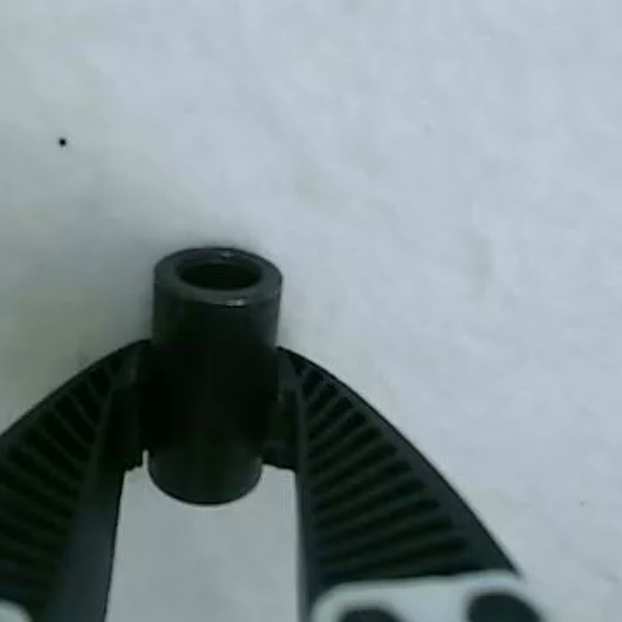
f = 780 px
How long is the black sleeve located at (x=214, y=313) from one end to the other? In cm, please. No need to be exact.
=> 5 cm
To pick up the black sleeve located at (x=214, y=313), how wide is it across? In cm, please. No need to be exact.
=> 2 cm
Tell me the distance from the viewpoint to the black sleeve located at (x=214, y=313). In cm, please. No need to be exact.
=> 12 cm
